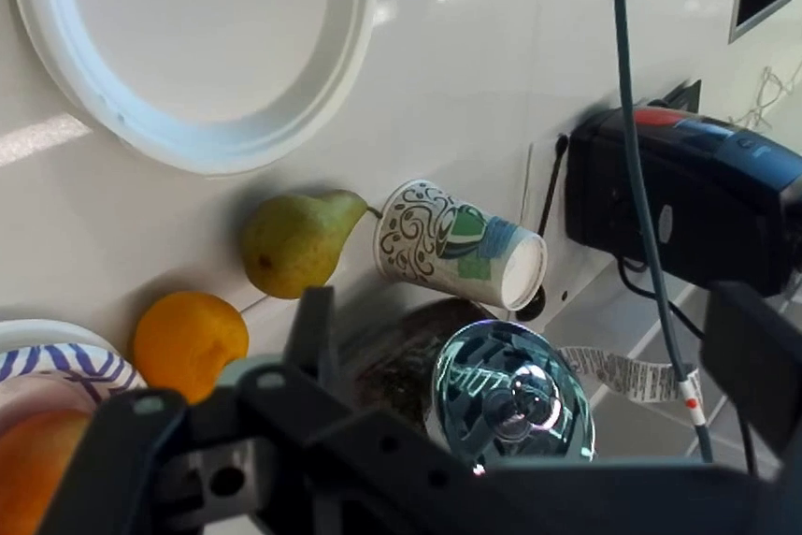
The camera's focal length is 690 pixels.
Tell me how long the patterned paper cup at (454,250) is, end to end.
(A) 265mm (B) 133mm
B
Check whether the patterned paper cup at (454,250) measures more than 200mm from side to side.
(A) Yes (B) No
B
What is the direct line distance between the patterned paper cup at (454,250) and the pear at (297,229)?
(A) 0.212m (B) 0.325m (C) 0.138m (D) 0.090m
C
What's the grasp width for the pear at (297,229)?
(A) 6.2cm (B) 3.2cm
A
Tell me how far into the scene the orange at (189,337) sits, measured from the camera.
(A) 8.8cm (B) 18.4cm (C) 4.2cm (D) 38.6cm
D
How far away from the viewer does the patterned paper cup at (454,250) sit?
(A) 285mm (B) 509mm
B
